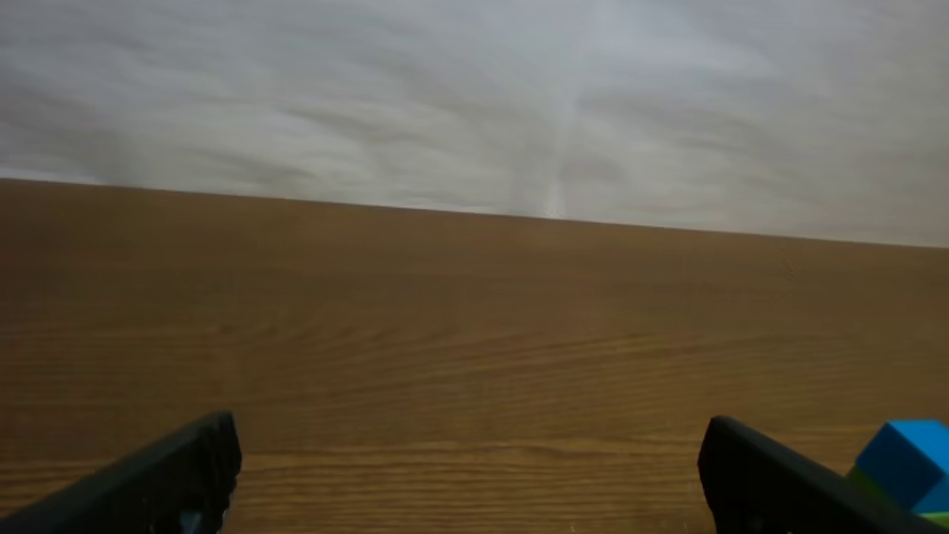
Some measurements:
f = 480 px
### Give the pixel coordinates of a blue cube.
(908, 460)

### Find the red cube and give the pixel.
The camera can't see the red cube from here.

